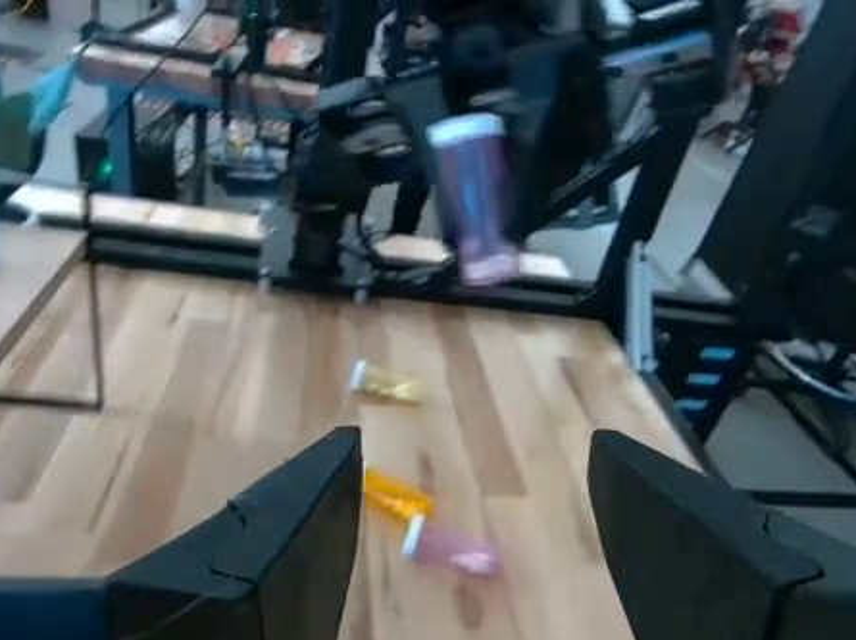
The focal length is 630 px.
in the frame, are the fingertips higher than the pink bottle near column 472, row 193 no
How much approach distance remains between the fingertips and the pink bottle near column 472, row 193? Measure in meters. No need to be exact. 0.16 m
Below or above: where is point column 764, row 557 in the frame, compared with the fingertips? below
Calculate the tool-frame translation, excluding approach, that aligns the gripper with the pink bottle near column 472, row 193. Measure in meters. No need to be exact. right: 0.01 m, up: 0.03 m
